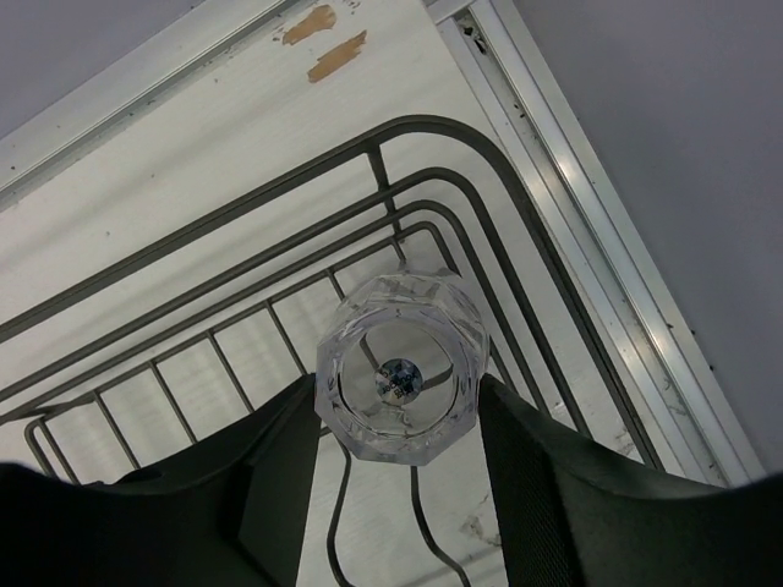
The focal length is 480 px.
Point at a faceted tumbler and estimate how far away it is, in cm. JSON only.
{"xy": [393, 354], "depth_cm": 13.6}
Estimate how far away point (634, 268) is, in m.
0.224
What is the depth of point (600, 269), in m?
0.225
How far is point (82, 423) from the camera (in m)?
0.242
